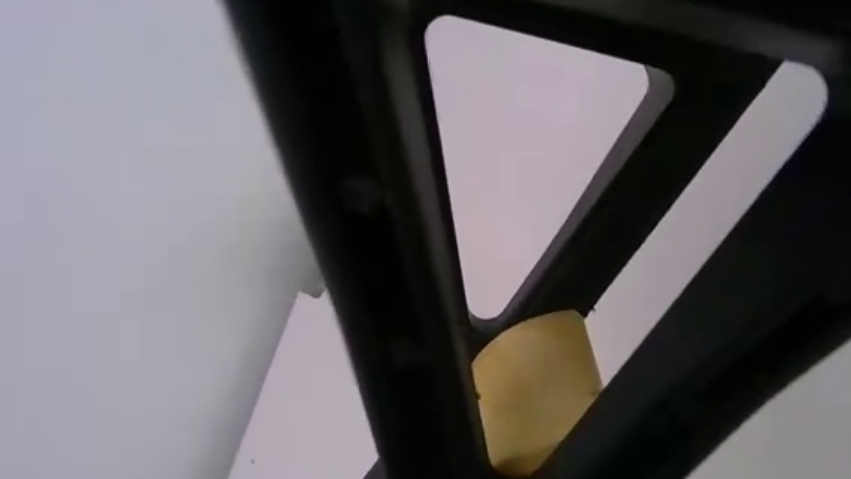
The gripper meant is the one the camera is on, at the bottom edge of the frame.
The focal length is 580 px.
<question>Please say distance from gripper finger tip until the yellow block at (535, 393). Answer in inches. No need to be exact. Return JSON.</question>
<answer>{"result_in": 1}</answer>
